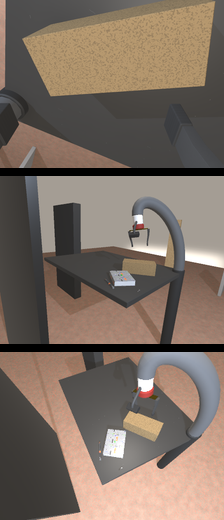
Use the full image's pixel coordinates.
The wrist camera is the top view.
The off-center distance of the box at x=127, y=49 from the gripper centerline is 3.5 cm to the right.
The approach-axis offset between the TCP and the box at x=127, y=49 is 10.6 cm.
